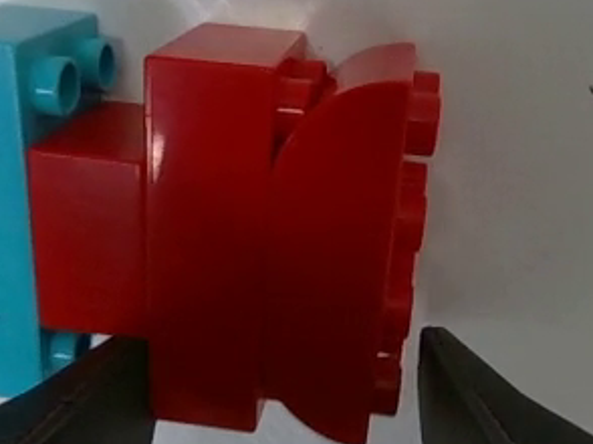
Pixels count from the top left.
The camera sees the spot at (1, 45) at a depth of 4in.
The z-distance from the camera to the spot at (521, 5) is 5in.
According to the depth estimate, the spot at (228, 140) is 4in from the camera.
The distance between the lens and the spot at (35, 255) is 5in.
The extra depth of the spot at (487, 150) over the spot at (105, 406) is 1in.
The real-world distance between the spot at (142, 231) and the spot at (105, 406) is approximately 1in.
